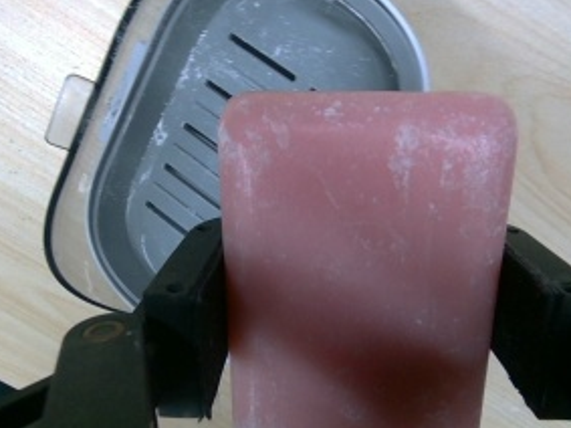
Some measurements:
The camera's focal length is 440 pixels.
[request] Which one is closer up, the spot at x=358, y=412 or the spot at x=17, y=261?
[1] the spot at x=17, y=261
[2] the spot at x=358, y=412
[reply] 2
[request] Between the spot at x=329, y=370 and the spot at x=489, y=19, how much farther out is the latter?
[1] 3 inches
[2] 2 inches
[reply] 1
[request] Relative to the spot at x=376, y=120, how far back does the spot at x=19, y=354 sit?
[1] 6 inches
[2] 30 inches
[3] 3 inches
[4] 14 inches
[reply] 1
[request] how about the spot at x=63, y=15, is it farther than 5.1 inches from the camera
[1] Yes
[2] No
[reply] 1
